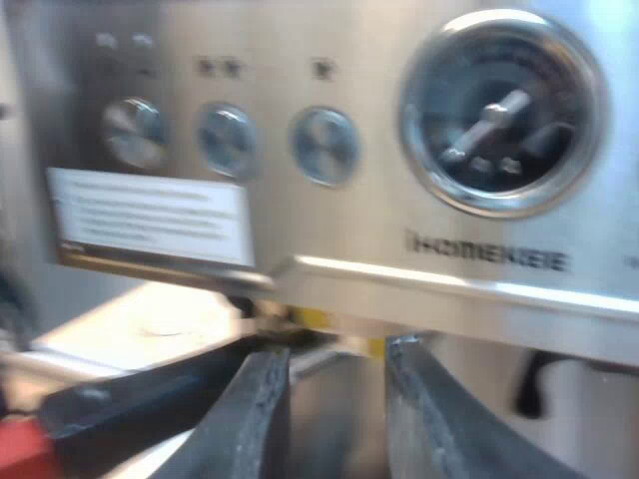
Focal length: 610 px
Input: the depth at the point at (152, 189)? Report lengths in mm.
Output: around 196 mm
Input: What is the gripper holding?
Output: The gripper doesn't appear to be holding anything.
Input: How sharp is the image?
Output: Blurry and out of focus
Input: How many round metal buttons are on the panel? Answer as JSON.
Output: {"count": 3}
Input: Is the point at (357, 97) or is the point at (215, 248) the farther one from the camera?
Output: the point at (215, 248)
